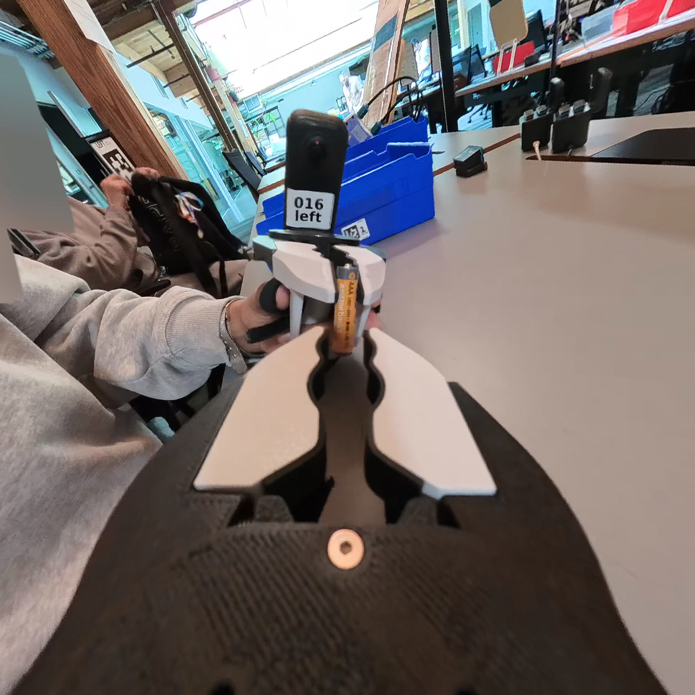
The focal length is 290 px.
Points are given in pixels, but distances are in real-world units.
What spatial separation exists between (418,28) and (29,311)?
6.872 meters

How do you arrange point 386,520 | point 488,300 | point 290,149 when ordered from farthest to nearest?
point 488,300 → point 290,149 → point 386,520

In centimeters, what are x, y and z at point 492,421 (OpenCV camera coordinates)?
(4.1, 2.1, 8.2)

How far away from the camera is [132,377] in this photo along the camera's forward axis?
308 mm

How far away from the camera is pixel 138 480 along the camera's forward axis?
0.064 metres

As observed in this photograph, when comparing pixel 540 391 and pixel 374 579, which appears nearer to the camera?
pixel 374 579

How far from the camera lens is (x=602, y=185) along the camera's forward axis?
365mm

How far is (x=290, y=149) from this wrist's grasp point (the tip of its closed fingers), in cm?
16.0

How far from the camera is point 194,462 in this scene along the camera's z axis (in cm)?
6.9

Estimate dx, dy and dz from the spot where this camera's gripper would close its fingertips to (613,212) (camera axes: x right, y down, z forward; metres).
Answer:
(0.285, -0.137, 0.166)

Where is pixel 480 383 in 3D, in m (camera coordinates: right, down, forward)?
(0.096, 0.026, 0.210)

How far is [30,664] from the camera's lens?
0.165 m

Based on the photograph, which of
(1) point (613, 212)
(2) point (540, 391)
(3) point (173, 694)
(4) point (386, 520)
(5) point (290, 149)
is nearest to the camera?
(3) point (173, 694)

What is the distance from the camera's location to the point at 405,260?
0.402 meters

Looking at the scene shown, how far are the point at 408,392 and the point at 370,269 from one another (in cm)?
7.8

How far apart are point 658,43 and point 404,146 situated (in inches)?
69.70

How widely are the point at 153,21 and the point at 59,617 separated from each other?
22.370 feet

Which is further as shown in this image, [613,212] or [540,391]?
[613,212]

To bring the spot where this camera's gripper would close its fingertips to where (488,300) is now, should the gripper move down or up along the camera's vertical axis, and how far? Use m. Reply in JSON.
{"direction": "up", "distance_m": 0.037}

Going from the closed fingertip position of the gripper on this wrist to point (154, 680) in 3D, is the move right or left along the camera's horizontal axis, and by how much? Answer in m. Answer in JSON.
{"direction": "left", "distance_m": 0.024}

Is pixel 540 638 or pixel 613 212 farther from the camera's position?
pixel 613 212

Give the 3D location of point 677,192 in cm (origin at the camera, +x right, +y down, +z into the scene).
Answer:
(33.8, -15.8, 29.9)

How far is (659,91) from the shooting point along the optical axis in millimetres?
1663

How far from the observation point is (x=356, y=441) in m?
0.210

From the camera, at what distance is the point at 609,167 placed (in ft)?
1.298

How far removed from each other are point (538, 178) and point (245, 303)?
19.27 inches

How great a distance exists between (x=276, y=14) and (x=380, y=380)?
278.33 inches
